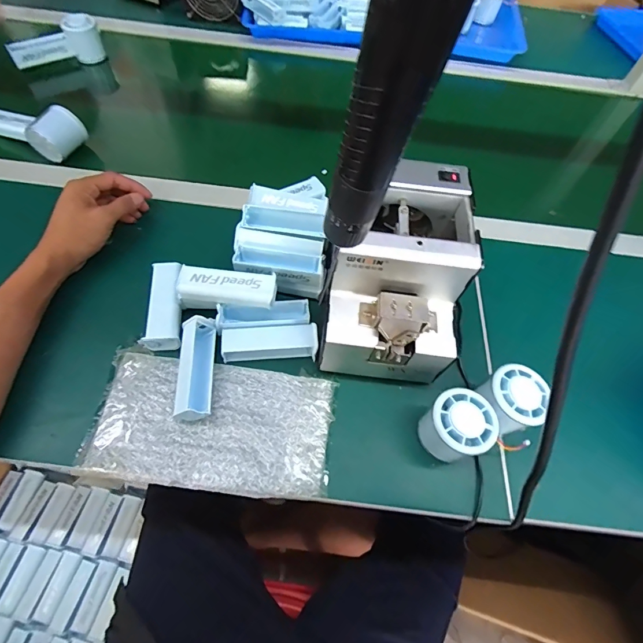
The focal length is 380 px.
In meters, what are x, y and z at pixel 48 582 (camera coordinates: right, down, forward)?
(-0.469, 0.448, 0.649)

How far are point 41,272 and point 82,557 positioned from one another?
0.562m

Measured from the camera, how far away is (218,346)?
1.302 ft

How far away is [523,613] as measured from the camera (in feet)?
2.245

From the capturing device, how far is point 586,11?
937mm

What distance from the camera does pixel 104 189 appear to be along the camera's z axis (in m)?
0.453

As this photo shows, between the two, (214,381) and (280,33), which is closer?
(214,381)

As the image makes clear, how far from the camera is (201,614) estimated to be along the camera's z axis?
1.533 ft

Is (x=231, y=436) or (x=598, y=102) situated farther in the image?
(x=598, y=102)

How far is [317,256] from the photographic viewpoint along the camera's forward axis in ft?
1.374

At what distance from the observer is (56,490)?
28.11 inches

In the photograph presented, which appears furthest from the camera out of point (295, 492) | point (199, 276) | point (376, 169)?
point (199, 276)

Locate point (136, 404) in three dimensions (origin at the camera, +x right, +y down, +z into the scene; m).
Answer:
(-0.186, 0.083, 0.377)

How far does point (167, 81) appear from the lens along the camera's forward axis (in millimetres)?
880

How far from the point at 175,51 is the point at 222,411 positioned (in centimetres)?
85.9

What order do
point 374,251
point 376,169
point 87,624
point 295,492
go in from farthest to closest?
point 87,624
point 295,492
point 374,251
point 376,169

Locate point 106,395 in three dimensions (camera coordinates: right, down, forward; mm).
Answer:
(-219, 75, 379)

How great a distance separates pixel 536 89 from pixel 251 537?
3.699 feet

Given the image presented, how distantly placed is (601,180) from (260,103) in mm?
894

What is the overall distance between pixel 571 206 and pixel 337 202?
98.6 centimetres

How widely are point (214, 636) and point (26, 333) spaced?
0.400 meters

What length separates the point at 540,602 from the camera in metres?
0.678

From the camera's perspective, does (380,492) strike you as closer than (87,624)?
Yes
